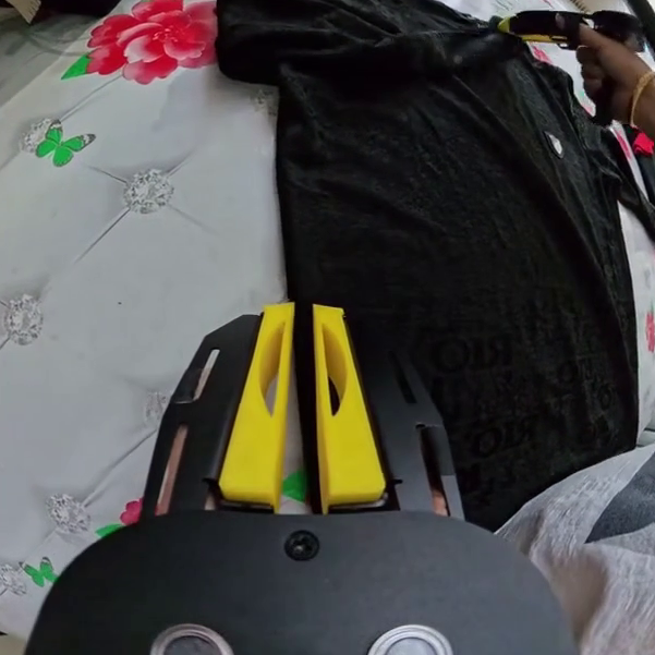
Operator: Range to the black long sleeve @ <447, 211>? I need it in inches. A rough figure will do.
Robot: 10 inches
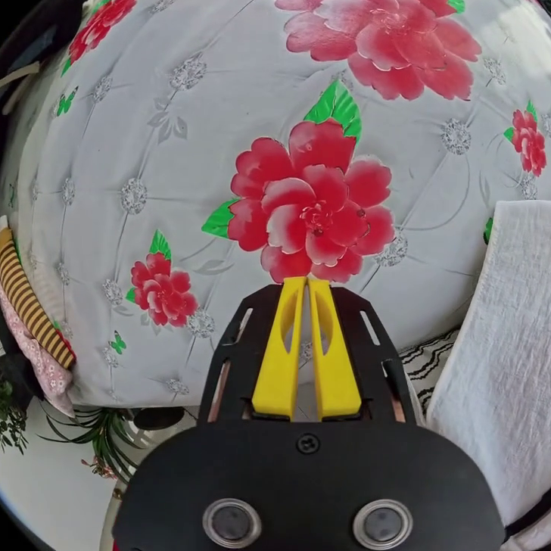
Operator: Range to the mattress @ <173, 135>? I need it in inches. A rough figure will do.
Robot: 7 inches
